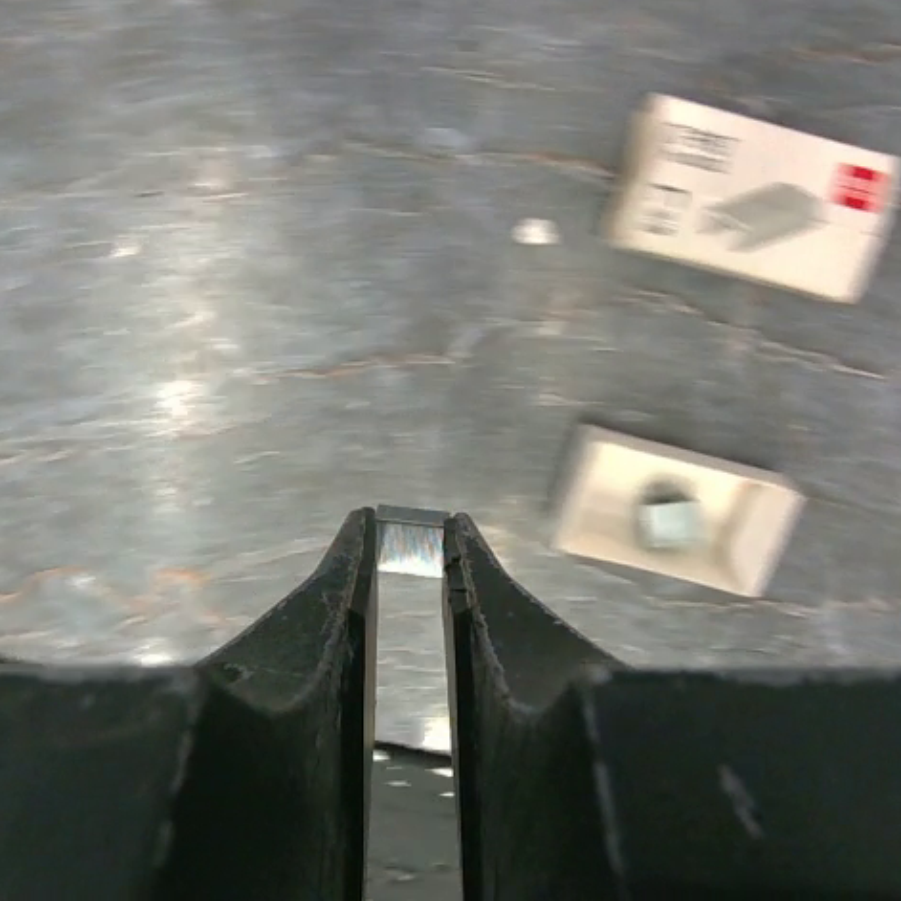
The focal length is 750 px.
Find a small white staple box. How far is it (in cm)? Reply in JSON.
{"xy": [745, 197], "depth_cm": 15.7}
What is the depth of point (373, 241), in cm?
17.8
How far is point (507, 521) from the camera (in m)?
0.199
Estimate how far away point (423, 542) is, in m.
0.144
